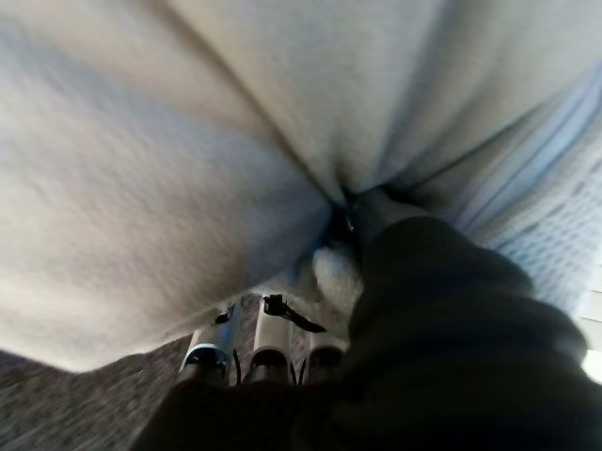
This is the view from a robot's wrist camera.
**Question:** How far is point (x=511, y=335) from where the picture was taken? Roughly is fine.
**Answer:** It's roughly 4cm from the lens.

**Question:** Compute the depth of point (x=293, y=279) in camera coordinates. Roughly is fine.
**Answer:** Around 10cm.

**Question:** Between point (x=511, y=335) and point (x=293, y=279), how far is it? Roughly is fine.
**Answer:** About 6cm apart.

